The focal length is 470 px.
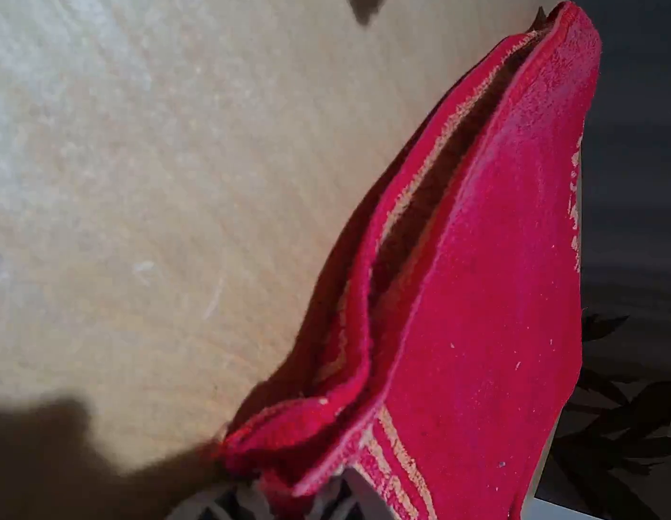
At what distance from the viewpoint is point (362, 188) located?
0.428ft

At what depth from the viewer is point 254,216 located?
97 mm

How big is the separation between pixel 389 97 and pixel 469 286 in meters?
0.084

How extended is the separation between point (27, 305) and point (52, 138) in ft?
0.079

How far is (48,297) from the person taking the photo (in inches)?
2.45

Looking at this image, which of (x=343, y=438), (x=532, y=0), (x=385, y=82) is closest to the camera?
(x=343, y=438)

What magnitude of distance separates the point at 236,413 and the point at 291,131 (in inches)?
2.49

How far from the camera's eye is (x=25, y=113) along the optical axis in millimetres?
58

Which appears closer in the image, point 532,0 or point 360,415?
point 360,415

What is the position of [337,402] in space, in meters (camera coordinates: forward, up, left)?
(0.102, -0.032, -0.001)

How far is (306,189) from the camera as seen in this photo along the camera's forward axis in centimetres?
11.0

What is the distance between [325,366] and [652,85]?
0.983 metres

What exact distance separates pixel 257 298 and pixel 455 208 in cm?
7.5

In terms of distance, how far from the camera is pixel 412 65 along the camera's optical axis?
14.8 centimetres

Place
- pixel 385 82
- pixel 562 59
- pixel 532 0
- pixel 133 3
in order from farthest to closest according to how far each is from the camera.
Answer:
1. pixel 532 0
2. pixel 562 59
3. pixel 385 82
4. pixel 133 3

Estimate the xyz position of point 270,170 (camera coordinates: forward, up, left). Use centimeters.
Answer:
(10.0, 1.9, 1.3)

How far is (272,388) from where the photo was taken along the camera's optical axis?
10.6 centimetres

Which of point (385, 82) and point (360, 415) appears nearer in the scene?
point (360, 415)

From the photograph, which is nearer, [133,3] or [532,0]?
[133,3]

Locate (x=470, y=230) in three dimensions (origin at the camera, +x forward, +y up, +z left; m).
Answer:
(0.179, 0.012, -0.051)

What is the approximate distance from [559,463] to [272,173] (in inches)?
48.89

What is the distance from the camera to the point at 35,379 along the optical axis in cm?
6.1

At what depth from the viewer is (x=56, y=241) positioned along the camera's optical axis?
0.063m
